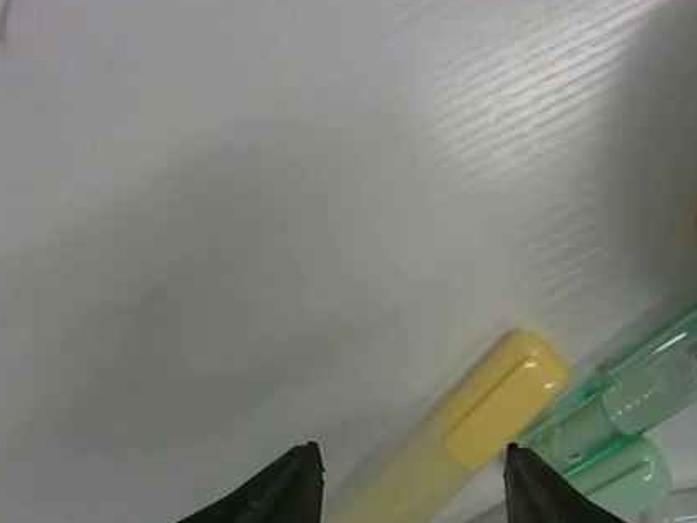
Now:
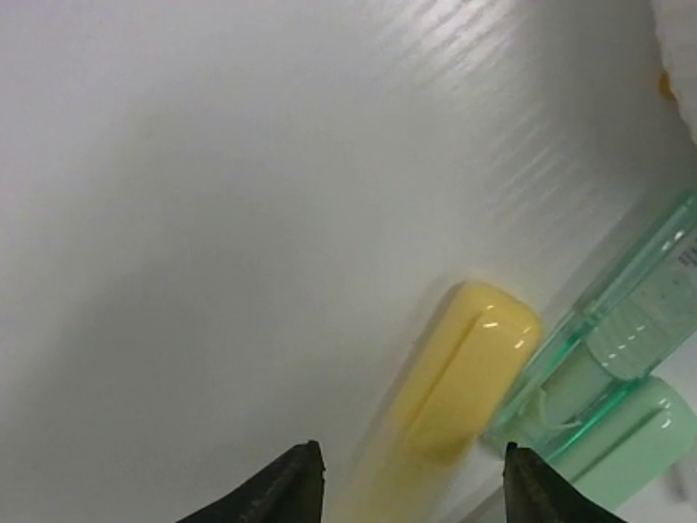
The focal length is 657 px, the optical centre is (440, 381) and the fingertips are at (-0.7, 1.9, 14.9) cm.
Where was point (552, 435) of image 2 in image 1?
[559, 464]
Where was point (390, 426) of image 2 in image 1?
[433, 428]
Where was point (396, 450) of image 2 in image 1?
[436, 447]
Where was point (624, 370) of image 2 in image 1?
[625, 425]
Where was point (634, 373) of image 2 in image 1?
[632, 430]
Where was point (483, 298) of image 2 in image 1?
[531, 344]
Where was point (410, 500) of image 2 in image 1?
[433, 492]
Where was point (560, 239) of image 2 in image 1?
[597, 315]
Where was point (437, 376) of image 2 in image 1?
[481, 397]
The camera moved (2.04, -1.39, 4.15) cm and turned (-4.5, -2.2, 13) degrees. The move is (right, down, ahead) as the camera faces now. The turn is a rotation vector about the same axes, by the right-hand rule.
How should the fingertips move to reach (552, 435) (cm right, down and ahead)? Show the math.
Same point in image 1: (559, 464)
Lens distortion: small
With the camera's turn undone = (559, 464) rotated by (4.5, 2.2, -13) degrees = (594, 381)
Shift in y = 381 − 435 = -54 px
Pixels from centre = 381 − 381 = 0 px
Depth = (focal length × move down − pixels from centre × move ahead) ÷ shift = (657 × (-1.39) − 0 × 4.15) ÷ (-54) = (-913.23 − 0) ÷ (-54) = -913.23 ÷ (-54) = 16.9 cm
Right of the camera = (x − centre x) × depth ÷ focal length = (552 − 440) × 16.9 ÷ 657 = 2.9 cm
Down from the camera = (y − centre y) × depth ÷ focal length = (435 − 381) × 16.9 ÷ 657 = 1.4 cm
Offset = (right, down, depth) − fingertips = (2.9, 1.4, 16.9) − (-0.7, 1.9, 14.9) = (3.6, -0.5, 2.0) cm
If I closed now, would that point be between the fingertips? no
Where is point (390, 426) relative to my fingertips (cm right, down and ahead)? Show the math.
Same point in image 1: (433, 428)
Lens distortion: small
With the camera's turn undone = (433, 428) rotated by (4.5, 2.2, -13) degrees = (463, 374)
Shift in x = 463 − 390 = 73 px
Pixels from centre = 463 − 440 = 23 px
Depth = (focal length × move right − pixels from centre × move ahead) ÷ shift = (657 × 2.04 − 23 × 4.15) ÷ 73 = (1340.28 − 95.45) ÷ 73 = 1244.83 ÷ 73 = 17.1 cm
Right of the camera = (x − centre x) × depth ÷ focal length = (390 − 440) × 17.1 ÷ 657 = -1.3 cm
Down from the camera = (y − centre y) × depth ÷ focal length = (426 − 381) × 17.1 ÷ 657 = 1.2 cm
Offset = (right, down, depth) − fingertips = (-1.3, 1.2, 17.1) − (-0.7, 1.9, 14.9) = (-0.6, -0.7, 2.2) cm
If I closed now, would that point be between the fingertips? no
